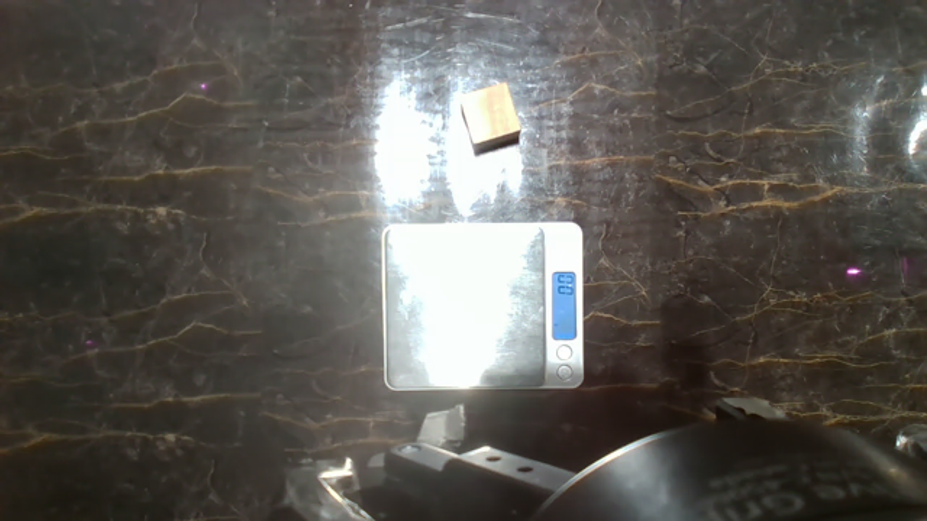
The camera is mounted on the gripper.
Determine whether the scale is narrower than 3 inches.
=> no
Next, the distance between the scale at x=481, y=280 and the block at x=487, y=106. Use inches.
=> 4.2
